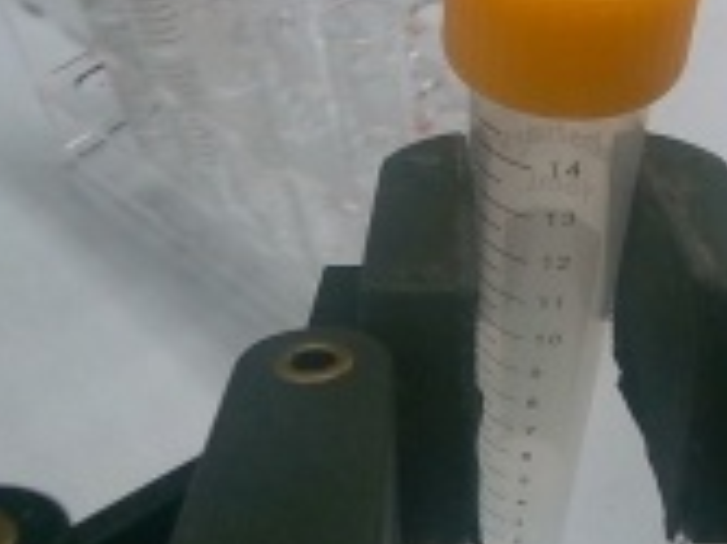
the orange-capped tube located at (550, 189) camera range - 7.7 cm
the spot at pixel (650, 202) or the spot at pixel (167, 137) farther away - the spot at pixel (167, 137)
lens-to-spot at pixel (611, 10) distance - 6.2 cm
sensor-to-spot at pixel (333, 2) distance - 23.9 cm
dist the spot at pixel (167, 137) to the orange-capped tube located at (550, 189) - 20.7 cm
